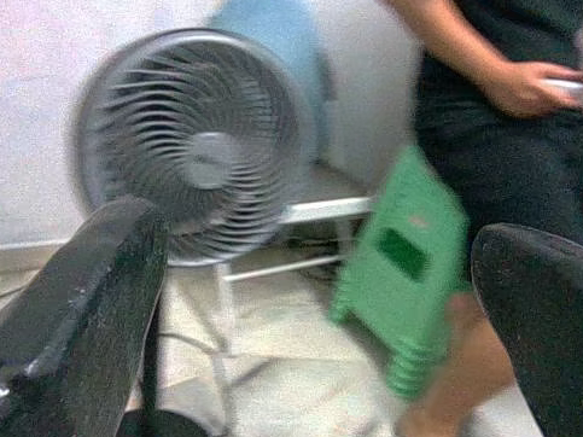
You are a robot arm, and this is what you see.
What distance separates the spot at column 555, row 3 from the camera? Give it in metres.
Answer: 0.876 metres.
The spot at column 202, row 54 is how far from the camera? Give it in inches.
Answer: 19.5 inches.
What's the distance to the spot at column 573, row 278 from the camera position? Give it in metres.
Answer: 0.072 metres.
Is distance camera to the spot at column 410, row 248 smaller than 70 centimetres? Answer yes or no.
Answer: No.
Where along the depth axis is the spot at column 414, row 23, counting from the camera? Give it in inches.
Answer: 35.7 inches.
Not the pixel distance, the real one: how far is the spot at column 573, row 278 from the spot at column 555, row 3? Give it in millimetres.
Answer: 1000 millimetres.
